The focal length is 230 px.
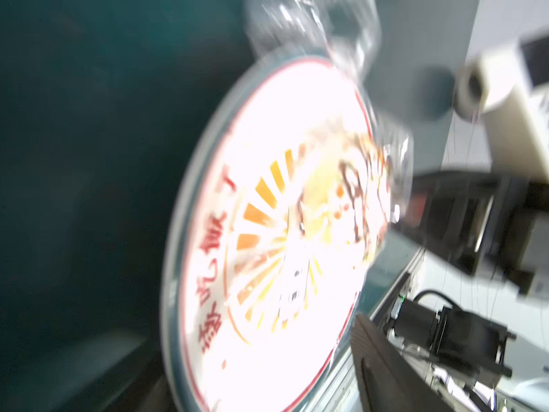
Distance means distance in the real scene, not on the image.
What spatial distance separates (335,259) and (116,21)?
125 millimetres

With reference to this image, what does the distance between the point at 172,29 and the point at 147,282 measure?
0.077 m

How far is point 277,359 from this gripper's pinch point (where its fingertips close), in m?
0.027

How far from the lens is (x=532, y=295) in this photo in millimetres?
131

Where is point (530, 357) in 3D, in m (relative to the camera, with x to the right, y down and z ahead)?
(0.336, 0.186, 0.298)

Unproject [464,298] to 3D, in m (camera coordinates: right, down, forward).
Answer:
(0.497, 0.227, 0.596)

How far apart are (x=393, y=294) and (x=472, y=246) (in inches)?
11.62

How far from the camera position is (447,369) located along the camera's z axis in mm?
335

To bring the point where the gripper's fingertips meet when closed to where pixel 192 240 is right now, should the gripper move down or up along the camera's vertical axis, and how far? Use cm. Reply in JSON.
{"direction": "up", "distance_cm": 4.0}

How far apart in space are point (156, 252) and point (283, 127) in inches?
2.38

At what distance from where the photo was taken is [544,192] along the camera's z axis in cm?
14.0

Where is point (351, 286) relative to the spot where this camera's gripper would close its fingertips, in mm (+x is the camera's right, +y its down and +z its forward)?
(47, -1, 50)

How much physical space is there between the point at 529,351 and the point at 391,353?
40.5cm

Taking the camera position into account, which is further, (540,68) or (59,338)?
(540,68)

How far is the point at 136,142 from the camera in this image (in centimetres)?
7.0

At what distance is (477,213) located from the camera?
15.1 cm

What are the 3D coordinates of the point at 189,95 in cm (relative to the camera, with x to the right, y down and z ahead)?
(-2.9, -3.5, 7.8)

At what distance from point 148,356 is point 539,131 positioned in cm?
22.6

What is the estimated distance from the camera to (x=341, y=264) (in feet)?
0.437

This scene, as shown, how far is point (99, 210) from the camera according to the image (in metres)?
0.067

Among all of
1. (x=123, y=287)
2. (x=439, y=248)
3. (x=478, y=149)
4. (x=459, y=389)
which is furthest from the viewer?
(x=478, y=149)

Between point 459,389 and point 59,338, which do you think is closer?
point 59,338

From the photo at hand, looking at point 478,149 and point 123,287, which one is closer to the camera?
point 123,287

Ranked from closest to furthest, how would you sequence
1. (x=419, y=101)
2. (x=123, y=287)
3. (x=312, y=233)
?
(x=123, y=287) → (x=312, y=233) → (x=419, y=101)

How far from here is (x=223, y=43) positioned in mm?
82

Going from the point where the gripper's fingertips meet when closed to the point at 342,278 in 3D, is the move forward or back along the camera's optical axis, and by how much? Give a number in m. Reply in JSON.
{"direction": "forward", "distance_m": 0.043}

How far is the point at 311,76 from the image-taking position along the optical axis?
0.082 m
